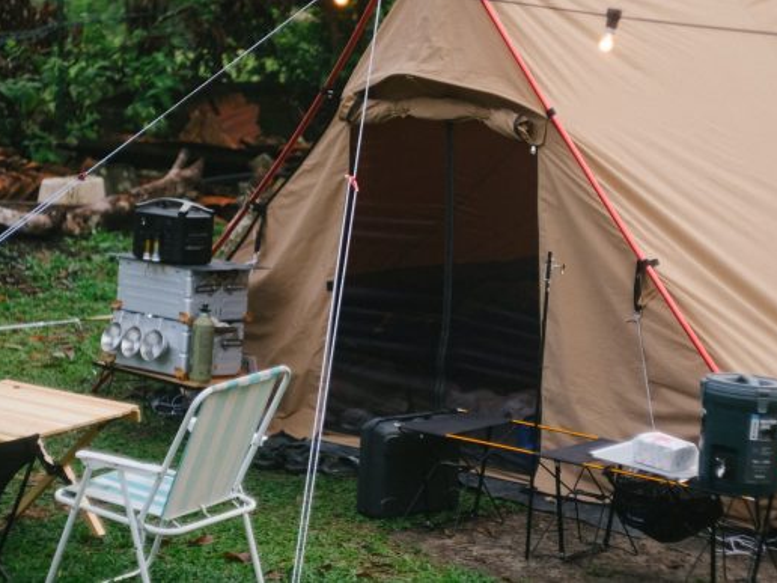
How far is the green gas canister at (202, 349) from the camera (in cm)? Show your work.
Edge pixels: (204, 305), (199, 383)
Physical size ≈ 39.1 cm
Apparent size = √((204 - 199)² + (383 - 305)²) = 78 px
Focal length ≈ 1360 px
Distance = focal length · physical size / apparent size = 1360 · 39.1 / 78 = 681.7 cm
